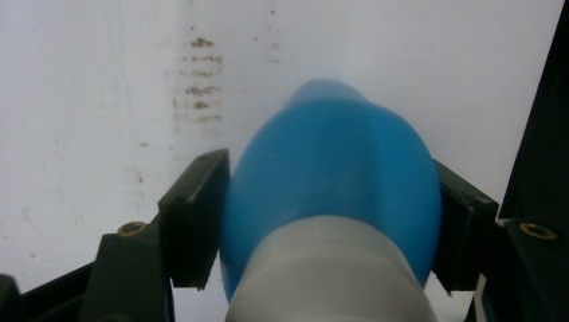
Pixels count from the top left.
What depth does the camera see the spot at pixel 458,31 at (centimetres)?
The camera is separated from the spot at pixel 458,31 by 19.5 centimetres.

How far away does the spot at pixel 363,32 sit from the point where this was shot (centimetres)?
Relative to the camera, the spot at pixel 363,32 sits at a depth of 20.1 centimetres.

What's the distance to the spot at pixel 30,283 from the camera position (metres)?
Relative to the camera, the spot at pixel 30,283 sits at a depth of 0.295 metres.

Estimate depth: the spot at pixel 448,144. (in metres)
From the lens, the spot at pixel 448,144 is about 0.216 metres away.

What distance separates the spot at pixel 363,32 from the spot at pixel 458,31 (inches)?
Straight-line distance, the spot at pixel 363,32 to the spot at pixel 458,31: 2.5 inches.

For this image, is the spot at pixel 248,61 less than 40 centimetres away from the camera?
yep

